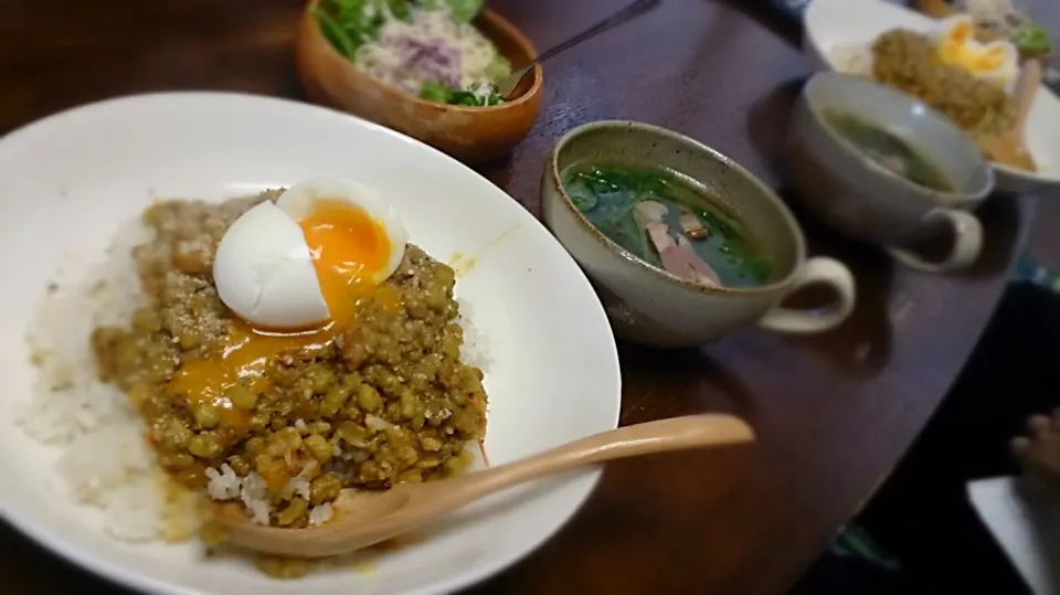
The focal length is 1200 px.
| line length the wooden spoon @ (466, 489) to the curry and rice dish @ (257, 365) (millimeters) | 83 |
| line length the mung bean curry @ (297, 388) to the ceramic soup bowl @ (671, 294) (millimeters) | 148 |
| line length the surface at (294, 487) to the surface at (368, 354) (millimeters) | 55 |
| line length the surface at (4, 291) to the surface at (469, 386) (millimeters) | 168 |
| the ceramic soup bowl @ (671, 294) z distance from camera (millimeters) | 463 |
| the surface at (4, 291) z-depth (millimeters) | 420 |
